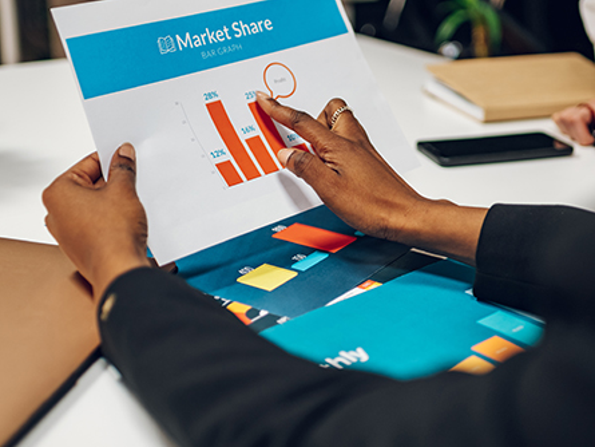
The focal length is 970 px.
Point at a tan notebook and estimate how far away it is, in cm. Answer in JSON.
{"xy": [515, 84], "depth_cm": 104.0}
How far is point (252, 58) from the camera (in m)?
0.723
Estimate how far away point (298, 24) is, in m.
0.756
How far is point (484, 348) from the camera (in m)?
0.570
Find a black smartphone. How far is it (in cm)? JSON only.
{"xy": [494, 149], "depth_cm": 88.5}
